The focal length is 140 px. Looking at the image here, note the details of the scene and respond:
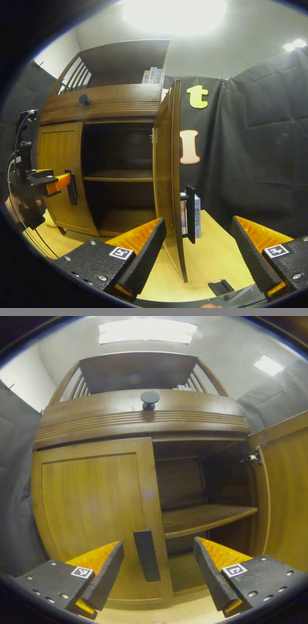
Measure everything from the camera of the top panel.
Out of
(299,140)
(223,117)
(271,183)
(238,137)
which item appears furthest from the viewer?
(223,117)

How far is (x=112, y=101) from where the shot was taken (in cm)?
45.7

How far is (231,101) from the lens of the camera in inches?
35.82

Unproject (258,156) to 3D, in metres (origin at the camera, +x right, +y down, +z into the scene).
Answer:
(0.563, 0.015, 0.593)

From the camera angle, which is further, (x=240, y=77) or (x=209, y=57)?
(x=209, y=57)

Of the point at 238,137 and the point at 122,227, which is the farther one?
the point at 238,137

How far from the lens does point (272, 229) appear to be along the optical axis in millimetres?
394

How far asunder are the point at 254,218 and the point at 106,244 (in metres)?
0.798

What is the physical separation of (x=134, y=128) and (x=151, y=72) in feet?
1.311

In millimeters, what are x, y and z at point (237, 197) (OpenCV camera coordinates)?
(500, 316, 693)

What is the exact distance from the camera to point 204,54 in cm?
116.7

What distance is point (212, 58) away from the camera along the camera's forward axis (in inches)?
45.68

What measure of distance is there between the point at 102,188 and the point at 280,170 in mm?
1036

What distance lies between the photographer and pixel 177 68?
1231mm

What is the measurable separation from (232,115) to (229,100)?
0.204 meters

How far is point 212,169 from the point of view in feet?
3.660

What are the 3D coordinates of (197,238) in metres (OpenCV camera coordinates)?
(0.174, 0.479, 0.539)

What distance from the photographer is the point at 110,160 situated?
837mm

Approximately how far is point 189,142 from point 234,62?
1.212 metres

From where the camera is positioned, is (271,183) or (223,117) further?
(223,117)

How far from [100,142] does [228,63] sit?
5.306 feet

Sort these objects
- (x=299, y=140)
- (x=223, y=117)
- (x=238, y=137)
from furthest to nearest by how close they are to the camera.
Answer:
(x=223, y=117), (x=238, y=137), (x=299, y=140)

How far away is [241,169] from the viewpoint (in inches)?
28.17
